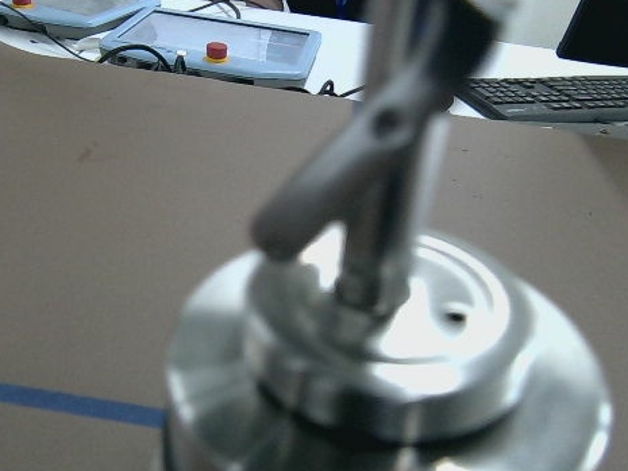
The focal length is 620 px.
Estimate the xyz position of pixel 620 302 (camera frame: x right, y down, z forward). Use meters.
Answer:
(0.183, 0.040, 0.387)

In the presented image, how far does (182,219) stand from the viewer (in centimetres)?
39.1

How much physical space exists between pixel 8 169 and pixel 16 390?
0.202m

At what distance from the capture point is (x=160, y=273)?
1.128ft

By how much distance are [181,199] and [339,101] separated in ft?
0.786

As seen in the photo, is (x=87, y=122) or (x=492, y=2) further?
(x=87, y=122)

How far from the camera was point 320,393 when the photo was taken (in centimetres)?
13.6

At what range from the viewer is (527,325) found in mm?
148

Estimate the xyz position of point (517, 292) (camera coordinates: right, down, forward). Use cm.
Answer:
(5.0, 1.4, 15.7)

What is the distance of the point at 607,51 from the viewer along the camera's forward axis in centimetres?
67.9

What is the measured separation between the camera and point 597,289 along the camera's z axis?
395 millimetres

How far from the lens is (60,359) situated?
11.04 inches

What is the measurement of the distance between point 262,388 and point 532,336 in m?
0.064

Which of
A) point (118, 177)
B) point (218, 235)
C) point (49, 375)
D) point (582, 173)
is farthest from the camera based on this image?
point (582, 173)

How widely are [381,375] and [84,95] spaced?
470 millimetres

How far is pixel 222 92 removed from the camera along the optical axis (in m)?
0.574

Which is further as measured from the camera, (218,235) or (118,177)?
(118,177)

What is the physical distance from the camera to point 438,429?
0.442 feet

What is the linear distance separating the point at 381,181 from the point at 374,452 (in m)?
0.059

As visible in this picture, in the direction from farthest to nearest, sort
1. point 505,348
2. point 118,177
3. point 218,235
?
point 118,177, point 218,235, point 505,348

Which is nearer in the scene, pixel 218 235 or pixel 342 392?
pixel 342 392

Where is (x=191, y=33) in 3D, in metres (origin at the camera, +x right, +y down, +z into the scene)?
(-0.188, -0.311, 0.949)

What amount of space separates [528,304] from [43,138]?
0.401 meters
